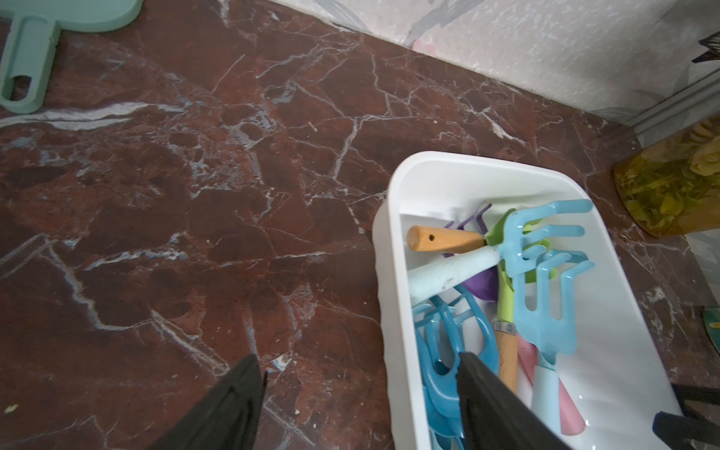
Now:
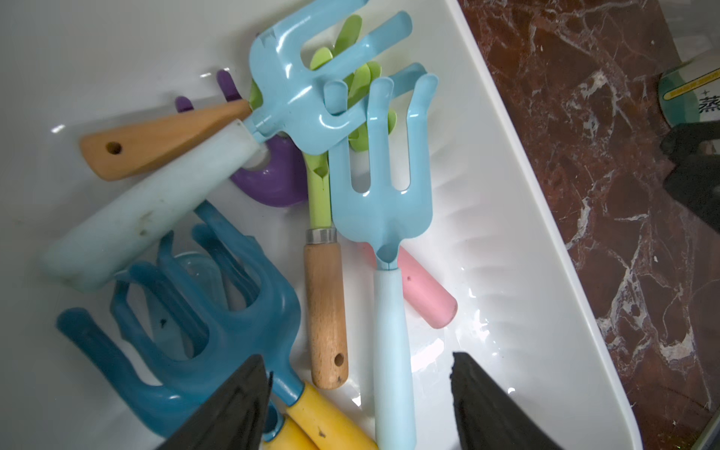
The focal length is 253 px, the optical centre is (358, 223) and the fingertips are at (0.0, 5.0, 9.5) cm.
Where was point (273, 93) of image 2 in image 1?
[507, 239]
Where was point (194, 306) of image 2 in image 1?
[449, 341]
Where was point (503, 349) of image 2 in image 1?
out of view
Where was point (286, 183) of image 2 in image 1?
[484, 285]
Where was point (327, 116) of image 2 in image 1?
[519, 258]
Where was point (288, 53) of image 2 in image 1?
[520, 223]
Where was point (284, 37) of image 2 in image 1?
[523, 216]
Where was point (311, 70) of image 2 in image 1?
[522, 233]
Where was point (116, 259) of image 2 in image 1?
[429, 296]
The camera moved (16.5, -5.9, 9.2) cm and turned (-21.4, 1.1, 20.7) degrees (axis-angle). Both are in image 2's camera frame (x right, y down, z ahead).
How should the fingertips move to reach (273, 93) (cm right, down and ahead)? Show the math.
Same point in image 1: (507, 239)
Lens distortion: small
Without the rotation = (507, 239) rotated by (21.4, -1.1, -20.7) degrees = (491, 85)
Shift in x = 491 - 273 = 218 px
Pixels from centre = 491 - 358 = 133 px
Depth = (focal length · move right - pixels from centre · move ahead) / shift = (253 · 16.5 - 133 · 9.2) / 218 = (4174.5 - 1223.6) / 218 = 2950.9 / 218 = 13.5 cm
Right of the camera ≈ -4.6 cm
Down from the camera ≈ -6.5 cm
Offset = (right, down, depth) - fingertips = (-4.6, -6.5, 13.5) - (0.0, 5.0, 9.5) = (-4.6, -11.5, 4.0) cm
Would closing now pinch that exact spot? no
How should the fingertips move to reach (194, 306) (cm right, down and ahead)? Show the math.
Same point in image 1: (449, 341)
Lens distortion: small
Without the rotation = (449, 341) rotated by (21.4, -1.1, -20.7) degrees = (454, 206)
Shift in x = 454 - 194 = 260 px
Pixels from centre = 454 - 358 = 96 px
Depth = (focal length · move right - pixels from centre · move ahead) / shift = (253 · 16.5 - 96 · 9.2) / 260 = (4174.5 - 883.2) / 260 = 3291.3 / 260 = 12.7 cm
Right of the camera ≈ -8.3 cm
Down from the camera ≈ 3.9 cm
Offset = (right, down, depth) - fingertips = (-8.3, 3.9, 12.7) - (0.0, 5.0, 9.5) = (-8.3, -1.1, 3.2) cm
Would closing now pinch that exact spot? no
